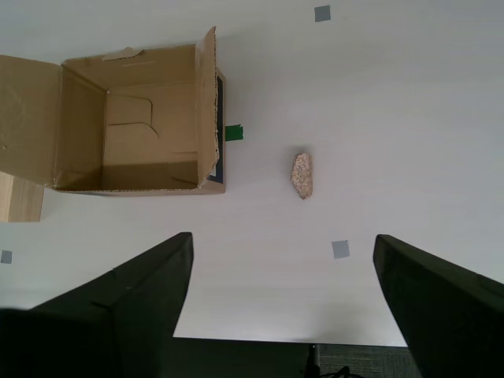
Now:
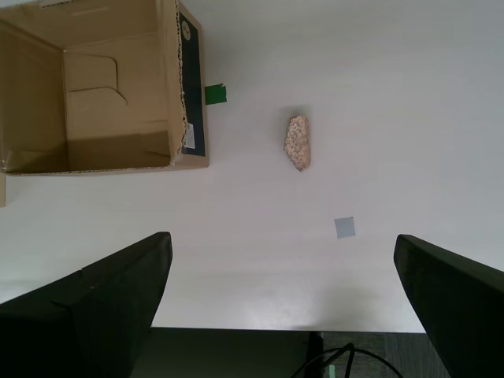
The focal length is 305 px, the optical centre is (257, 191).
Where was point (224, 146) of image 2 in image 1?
[239, 176]
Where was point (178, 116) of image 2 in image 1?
[210, 149]
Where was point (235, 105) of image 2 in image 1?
[250, 143]
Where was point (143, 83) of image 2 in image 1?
[173, 121]
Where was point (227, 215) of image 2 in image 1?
[238, 236]
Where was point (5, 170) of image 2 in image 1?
[54, 187]
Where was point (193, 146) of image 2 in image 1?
[214, 174]
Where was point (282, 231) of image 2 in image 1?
[286, 251]
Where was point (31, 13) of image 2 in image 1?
[91, 64]
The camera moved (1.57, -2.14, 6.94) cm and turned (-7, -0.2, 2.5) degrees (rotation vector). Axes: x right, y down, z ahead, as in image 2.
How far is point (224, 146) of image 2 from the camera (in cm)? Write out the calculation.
Same point in image 1: (239, 176)
Lens distortion: small
Corrected for the turn = (239, 176) rotated by (7, 0.2, -2.5) degrees = (238, 139)
Shift in x = 238 - 224 = 14 px
Pixels from centre = 238 - 257 = -19 px
Depth = (focal length × move right - pixels from centre × move ahead) / shift = (305 × 1.57 - (-19) × 6.94) / 14 = (478.85 - (-131.86)) / 14 = 610.71 / 14 = 43.6 cm
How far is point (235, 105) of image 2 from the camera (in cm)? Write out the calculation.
Same point in image 1: (250, 143)
Lens distortion: small
Corrected for the turn = (250, 143) rotated by (7, 0.2, -2.5) degrees = (248, 104)
Shift in x = 248 - 235 = 13 px
Pixels from centre = 248 - 257 = -9 px
Depth = (focal length × move right - pixels from centre × move ahead) / shift = (305 × 1.57 - (-9) × 6.94) / 13 = (478.85 - (-62.46)) / 13 = 541.31 / 13 = 41.6 cm
